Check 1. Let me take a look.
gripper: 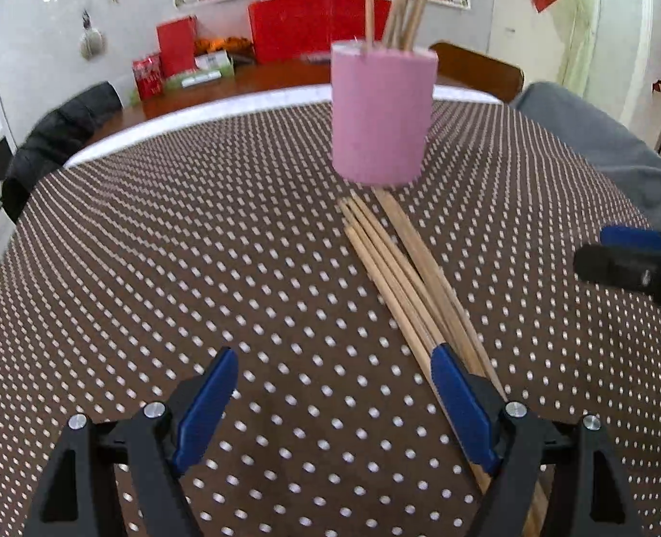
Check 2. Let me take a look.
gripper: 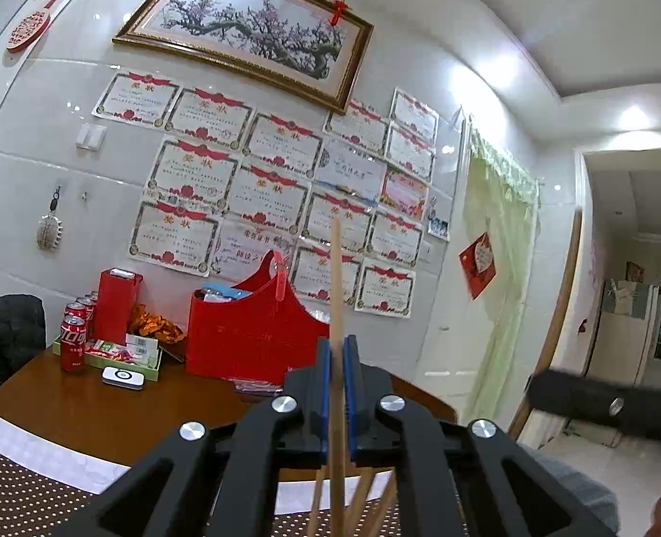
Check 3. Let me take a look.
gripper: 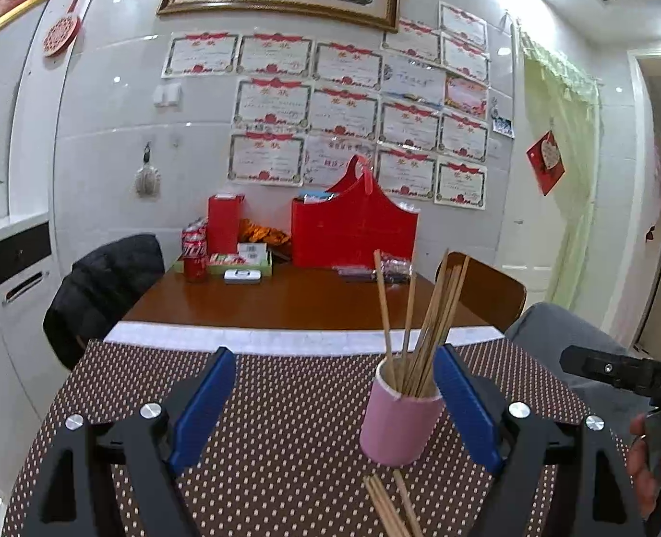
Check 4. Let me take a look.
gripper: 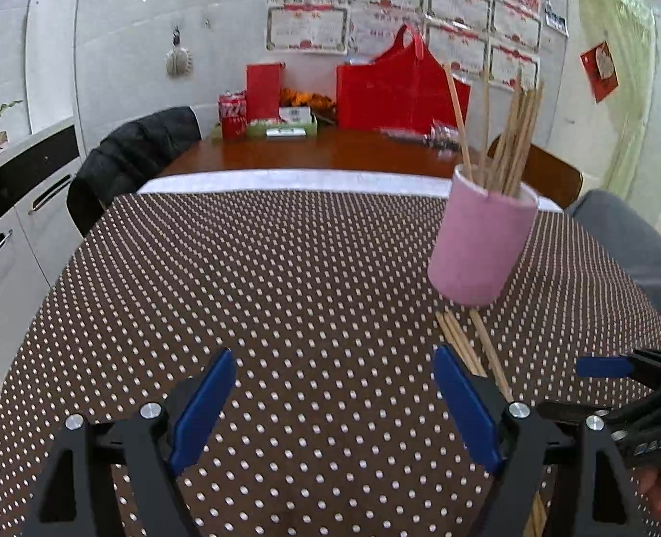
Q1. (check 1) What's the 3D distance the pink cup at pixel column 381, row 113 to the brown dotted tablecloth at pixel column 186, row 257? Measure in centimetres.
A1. 16.7 cm

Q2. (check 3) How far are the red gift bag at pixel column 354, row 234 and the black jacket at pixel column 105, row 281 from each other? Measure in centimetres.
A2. 72.8 cm

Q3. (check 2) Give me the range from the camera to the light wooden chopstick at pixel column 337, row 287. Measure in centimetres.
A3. 15.5 cm

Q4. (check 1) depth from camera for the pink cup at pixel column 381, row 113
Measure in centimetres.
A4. 18.5 cm

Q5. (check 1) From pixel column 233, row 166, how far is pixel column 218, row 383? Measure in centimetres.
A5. 22.3 cm

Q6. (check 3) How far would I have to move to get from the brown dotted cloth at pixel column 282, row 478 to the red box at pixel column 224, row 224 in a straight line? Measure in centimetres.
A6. 79.6 cm

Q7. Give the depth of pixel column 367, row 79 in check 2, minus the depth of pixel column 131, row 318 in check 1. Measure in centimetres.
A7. 93.1 cm

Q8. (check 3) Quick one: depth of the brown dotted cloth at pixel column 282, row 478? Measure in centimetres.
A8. 25.0 cm

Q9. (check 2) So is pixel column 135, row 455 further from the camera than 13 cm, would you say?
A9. yes

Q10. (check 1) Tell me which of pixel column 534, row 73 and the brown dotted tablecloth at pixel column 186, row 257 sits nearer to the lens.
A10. the brown dotted tablecloth at pixel column 186, row 257

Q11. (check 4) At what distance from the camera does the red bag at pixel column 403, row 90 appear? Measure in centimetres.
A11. 73.5 cm

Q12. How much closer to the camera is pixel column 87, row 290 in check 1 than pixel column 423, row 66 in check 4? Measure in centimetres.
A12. 51.6 cm

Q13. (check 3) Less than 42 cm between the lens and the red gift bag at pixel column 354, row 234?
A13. no

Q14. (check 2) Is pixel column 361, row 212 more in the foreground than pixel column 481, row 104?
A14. yes

